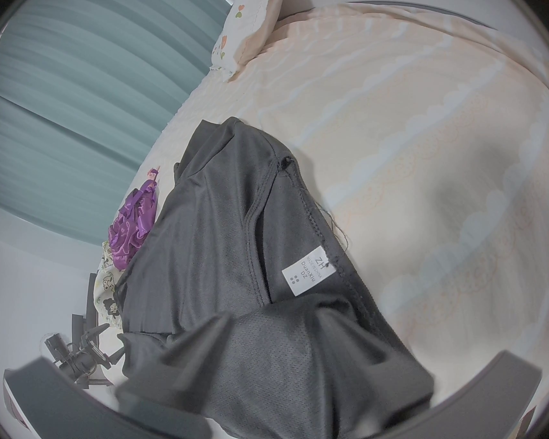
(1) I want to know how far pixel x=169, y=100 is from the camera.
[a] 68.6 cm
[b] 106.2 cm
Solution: [b]
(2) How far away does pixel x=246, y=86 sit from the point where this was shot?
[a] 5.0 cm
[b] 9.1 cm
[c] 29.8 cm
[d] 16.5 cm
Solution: [c]
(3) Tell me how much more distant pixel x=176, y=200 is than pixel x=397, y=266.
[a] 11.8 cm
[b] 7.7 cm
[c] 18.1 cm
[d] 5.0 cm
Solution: [c]
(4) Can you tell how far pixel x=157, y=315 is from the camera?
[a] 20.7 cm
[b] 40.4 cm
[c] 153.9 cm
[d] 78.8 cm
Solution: [a]
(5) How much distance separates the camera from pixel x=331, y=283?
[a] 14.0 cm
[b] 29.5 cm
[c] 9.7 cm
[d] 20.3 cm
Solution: [c]
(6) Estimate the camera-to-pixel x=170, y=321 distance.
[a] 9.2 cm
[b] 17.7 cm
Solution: [b]
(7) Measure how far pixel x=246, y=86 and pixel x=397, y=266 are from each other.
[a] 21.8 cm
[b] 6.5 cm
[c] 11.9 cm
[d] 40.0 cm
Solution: [d]
